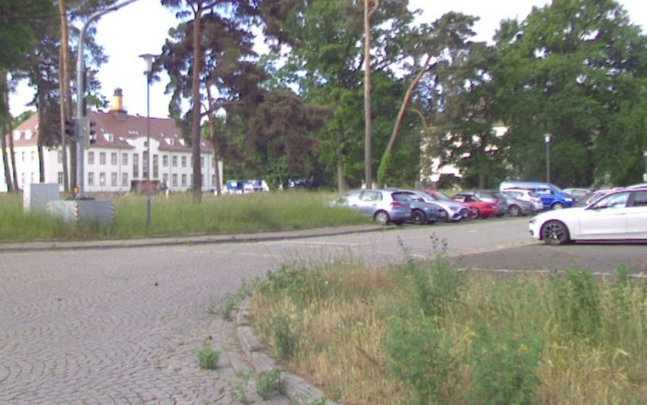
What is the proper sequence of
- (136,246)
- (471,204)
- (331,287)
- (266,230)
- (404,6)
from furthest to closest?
(404,6) > (471,204) > (266,230) > (136,246) > (331,287)

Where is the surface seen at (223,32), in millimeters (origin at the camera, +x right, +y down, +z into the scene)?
(-4753, -7897, 36190)

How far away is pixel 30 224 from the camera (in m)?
21.0

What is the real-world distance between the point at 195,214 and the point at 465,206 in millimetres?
18048

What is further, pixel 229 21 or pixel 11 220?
pixel 229 21

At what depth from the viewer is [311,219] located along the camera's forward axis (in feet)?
93.4

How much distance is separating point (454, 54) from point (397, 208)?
5096 centimetres

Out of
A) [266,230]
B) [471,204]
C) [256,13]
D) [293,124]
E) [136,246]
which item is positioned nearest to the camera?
[136,246]

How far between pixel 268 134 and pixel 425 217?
297 inches

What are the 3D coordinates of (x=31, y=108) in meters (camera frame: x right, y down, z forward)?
(-28.69, -8.94, 71.87)

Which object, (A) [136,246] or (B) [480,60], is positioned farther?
(B) [480,60]

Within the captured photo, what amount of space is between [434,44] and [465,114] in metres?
7.61

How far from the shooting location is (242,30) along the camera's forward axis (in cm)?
3924

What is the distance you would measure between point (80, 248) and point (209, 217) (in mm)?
5769

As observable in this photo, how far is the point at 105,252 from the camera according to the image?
1876 cm

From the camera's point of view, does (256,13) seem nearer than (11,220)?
No

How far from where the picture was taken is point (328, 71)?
80.3 metres

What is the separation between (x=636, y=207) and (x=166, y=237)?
1246cm

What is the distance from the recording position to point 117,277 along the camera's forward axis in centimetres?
1273

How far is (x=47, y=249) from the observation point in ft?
62.8

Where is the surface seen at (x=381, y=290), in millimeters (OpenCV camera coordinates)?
(675, 1026, 9569)

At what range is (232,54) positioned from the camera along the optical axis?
34695 millimetres

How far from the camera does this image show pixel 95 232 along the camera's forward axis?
2140cm
